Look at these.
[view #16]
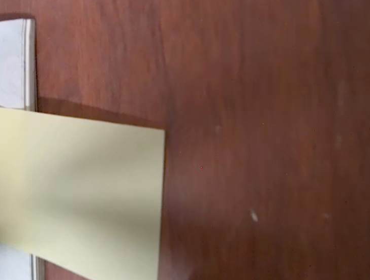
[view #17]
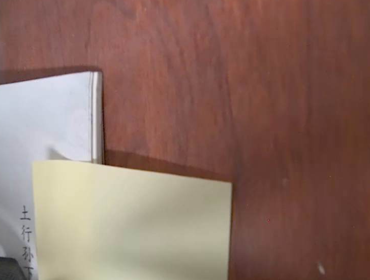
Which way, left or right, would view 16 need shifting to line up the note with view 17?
Right
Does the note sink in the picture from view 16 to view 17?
Yes
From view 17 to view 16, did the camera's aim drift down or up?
Down
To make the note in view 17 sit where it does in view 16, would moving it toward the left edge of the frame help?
Yes
